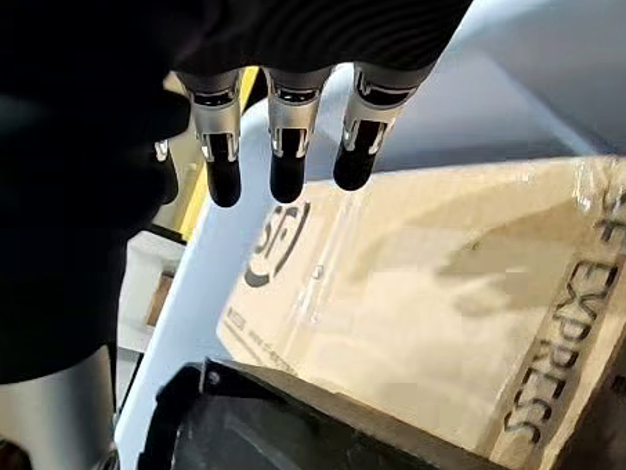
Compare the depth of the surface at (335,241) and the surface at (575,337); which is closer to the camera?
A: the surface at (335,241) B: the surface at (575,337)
B
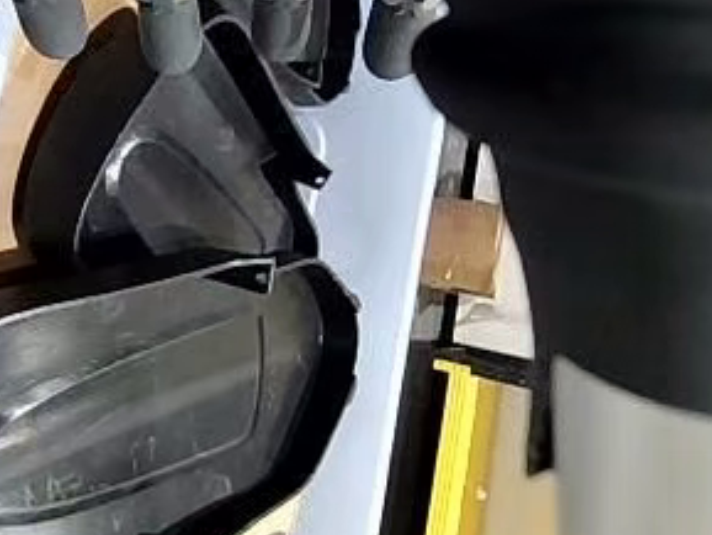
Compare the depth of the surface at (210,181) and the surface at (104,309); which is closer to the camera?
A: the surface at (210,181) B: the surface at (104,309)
B
